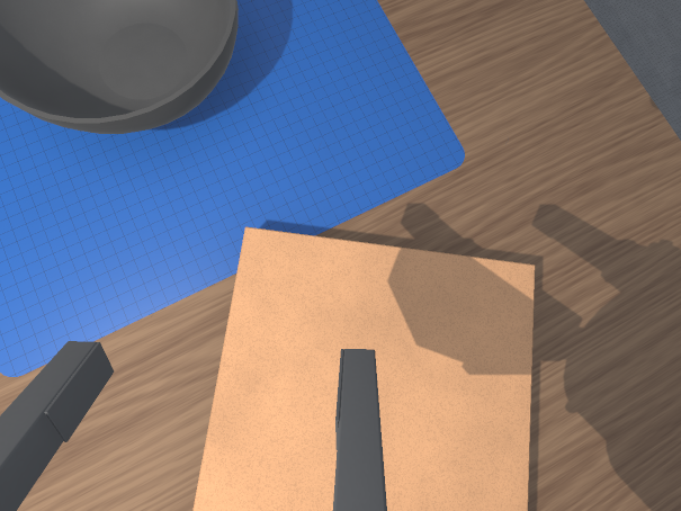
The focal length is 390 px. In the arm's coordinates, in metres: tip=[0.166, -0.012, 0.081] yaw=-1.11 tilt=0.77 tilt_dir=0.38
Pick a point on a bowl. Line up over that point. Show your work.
Bowl: pixel (113, 44)
Going straight down, the gripper lands at: (291, 335)
Gap right in the image ≈ -0.145 m
Gap up in the image ≈ 0.206 m
Image right, in the arm's axes = (cos(yaw), sin(yaw)) = (cos(-1.11), sin(-1.11)) = (0.445, -0.896)
Image up, in the arm's axes = (-sin(yaw), cos(yaw)) = (0.896, 0.445)
Move = gap right × image right + gap up × image up = -0.145 × (0.445, -0.896) + 0.206 × (0.896, 0.445) = (0.120, 0.222) m
Goal = tip + move = (0.166, -0.012) + (0.120, 0.222) = (0.286, 0.210) m
Distance to move = √(0.120² + 0.222²) = 0.252 m
Lined up already (within 0.02 m)? 0.252 ≥ 0.02, so no
